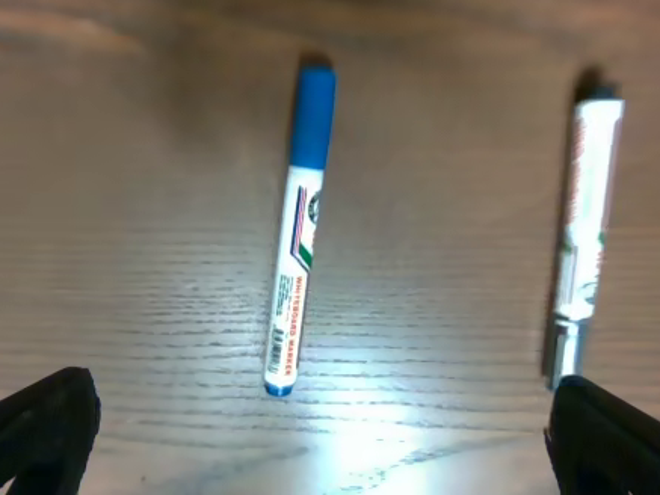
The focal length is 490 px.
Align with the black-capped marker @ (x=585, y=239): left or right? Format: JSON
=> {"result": "right"}
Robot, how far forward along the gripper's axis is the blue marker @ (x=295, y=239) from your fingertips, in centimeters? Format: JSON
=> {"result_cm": 11}
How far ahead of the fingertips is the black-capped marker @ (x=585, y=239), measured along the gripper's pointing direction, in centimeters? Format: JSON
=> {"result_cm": 12}
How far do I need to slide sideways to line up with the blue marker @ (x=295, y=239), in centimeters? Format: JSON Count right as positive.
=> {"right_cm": -1}
